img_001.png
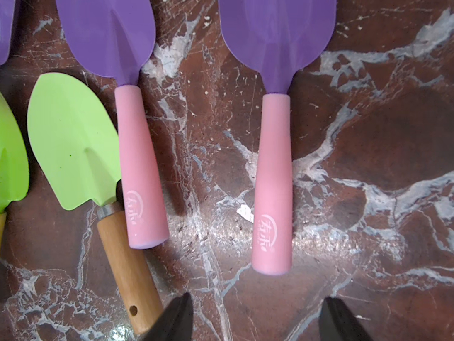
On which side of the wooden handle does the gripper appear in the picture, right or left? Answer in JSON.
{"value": "right"}
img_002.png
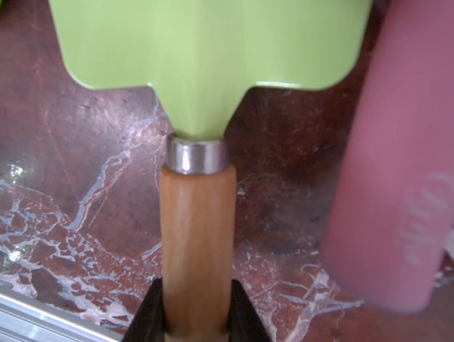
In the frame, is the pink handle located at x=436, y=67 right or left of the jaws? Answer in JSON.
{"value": "right"}
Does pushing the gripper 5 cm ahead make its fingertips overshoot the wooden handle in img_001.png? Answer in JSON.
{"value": false}
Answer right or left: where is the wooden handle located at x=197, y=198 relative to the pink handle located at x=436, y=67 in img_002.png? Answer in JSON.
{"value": "left"}
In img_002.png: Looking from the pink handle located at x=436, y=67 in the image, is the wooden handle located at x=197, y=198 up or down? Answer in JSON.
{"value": "down"}
